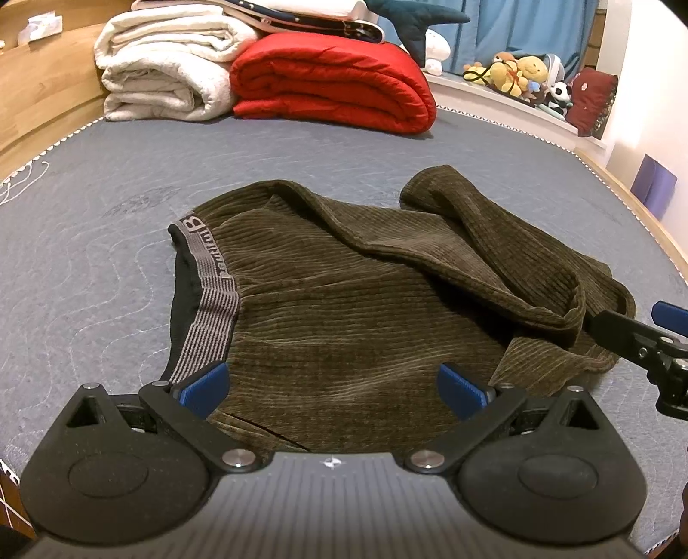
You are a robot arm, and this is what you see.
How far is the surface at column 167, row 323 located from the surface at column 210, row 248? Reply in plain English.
Straight line: 4.1 inches.
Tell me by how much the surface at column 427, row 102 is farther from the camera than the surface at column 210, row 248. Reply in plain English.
14.8 inches, approximately.
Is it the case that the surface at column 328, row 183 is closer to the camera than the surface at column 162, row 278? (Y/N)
N
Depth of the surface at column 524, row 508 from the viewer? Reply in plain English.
Depth: 1.6 inches.
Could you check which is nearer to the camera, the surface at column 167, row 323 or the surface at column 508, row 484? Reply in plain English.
The surface at column 508, row 484.
